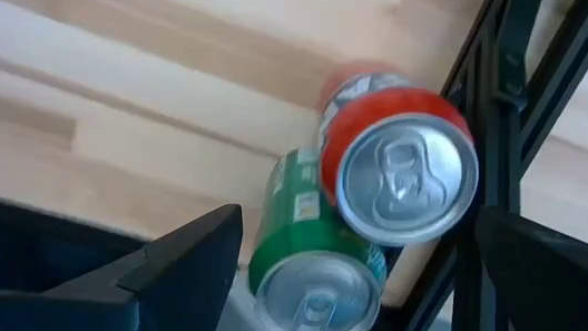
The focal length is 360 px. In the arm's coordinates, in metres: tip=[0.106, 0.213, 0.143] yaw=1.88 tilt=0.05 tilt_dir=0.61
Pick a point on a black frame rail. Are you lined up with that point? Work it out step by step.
Black frame rail: pixel (511, 106)
Going straight down, the gripper lands at: (351, 174)
Gap right in the picture ≈ 0.089 m
Gap up in the picture ≈ 0.012 m
Picture right, in the arm's axes = (cos(yaw), sin(yaw)) = (cos(1.88), sin(1.88)) = (-0.304, 0.953)
Picture up, in the arm's axes = (-sin(yaw), cos(yaw)) = (-0.953, -0.304)
Move = gap right · picture right + gap up · picture up = 0.089 · (-0.304, 0.953) + 0.012 · (-0.953, -0.304) = (-0.038, 0.081) m
Goal = tip + move = (0.106, 0.213) + (-0.038, 0.081) = (0.068, 0.294) m
Distance to move = √((-0.038)² + 0.081²) = 0.089 m
Lined up (within 0.02 m)? 0.089 ≥ 0.02, so no
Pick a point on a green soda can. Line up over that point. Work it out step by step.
Green soda can: pixel (317, 266)
Going straight down, the gripper lands at: (351, 174)
Gap right in the picture ≈ -0.013 m
Gap up in the picture ≈ -0.044 m
Picture right, in the arm's axes = (cos(yaw), sin(yaw)) = (cos(1.88), sin(1.88)) = (-0.304, 0.953)
Picture up, in the arm's axes = (-sin(yaw), cos(yaw)) = (-0.953, -0.304)
Move = gap right · picture right + gap up · picture up = -0.013 · (-0.304, 0.953) + (-0.044) · (-0.953, -0.304) = (0.046, 0.001) m
Goal = tip + move = (0.106, 0.213) + (0.046, 0.001) = (0.152, 0.214) m
Distance to move = √(0.046² + 0.001²) = 0.046 m
Lined up before the move (within 0.02 m)? 0.046 ≥ 0.02, so no
